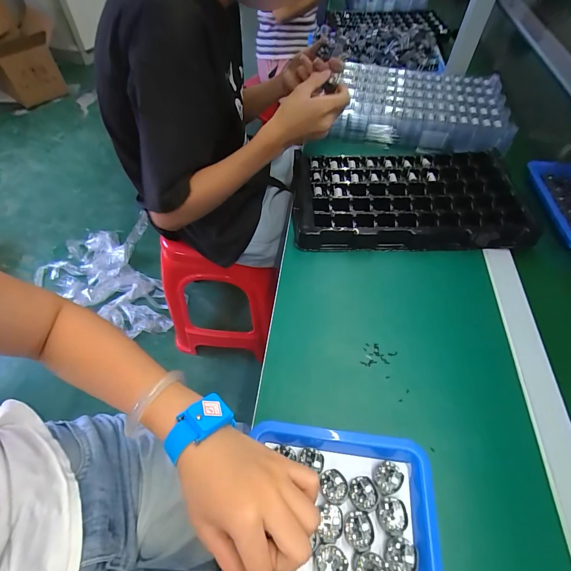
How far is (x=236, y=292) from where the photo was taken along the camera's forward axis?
1.211 metres

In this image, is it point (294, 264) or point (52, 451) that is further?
point (294, 264)

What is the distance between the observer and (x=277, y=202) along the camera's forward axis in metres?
0.710

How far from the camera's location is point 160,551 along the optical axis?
1.312ft

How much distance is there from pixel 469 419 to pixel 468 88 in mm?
649

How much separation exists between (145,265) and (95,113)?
1246mm

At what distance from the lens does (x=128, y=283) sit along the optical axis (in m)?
1.247

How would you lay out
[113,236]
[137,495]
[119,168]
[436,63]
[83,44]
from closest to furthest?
[137,495], [436,63], [113,236], [119,168], [83,44]

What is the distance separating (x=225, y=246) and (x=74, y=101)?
6.410ft

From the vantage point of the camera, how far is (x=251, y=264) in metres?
0.794

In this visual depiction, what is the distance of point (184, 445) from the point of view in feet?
0.851

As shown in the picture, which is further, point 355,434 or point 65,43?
point 65,43

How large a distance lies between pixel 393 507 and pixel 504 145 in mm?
619

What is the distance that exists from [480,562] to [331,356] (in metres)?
0.224

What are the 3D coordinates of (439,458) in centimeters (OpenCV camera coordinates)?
(15.5, 17.5, 33.7)

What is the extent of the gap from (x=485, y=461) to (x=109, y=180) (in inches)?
69.30

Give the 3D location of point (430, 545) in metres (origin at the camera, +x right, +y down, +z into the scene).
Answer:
(0.129, 0.230, 0.296)

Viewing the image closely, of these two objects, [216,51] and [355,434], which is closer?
[355,434]

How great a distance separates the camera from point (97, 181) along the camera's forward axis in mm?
1585

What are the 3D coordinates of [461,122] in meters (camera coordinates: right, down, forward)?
(0.319, -0.297, 0.607)

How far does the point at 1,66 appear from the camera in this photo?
172.1cm

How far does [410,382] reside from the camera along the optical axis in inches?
15.07

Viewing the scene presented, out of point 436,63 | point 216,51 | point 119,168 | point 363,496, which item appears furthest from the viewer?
point 119,168
